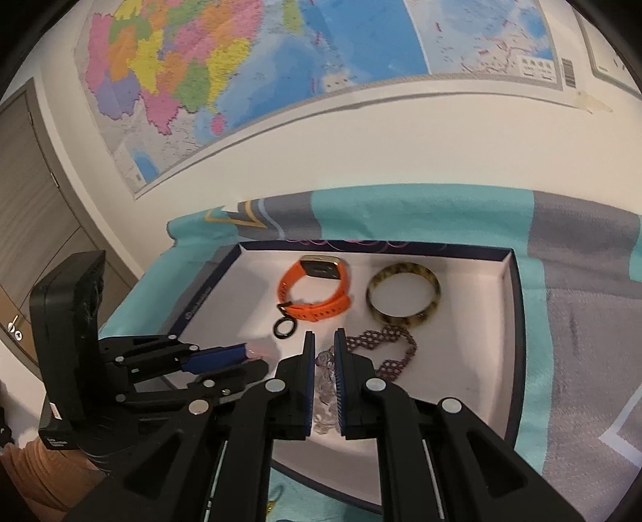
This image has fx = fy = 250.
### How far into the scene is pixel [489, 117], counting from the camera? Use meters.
around 0.147 meters

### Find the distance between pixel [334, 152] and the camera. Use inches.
around 9.8 inches

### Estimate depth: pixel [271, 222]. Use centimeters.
around 34.6 centimeters

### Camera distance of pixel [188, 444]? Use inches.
around 1.8 inches

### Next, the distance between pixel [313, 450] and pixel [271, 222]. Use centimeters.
around 29.7 centimeters

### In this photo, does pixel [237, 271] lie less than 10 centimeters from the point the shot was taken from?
no

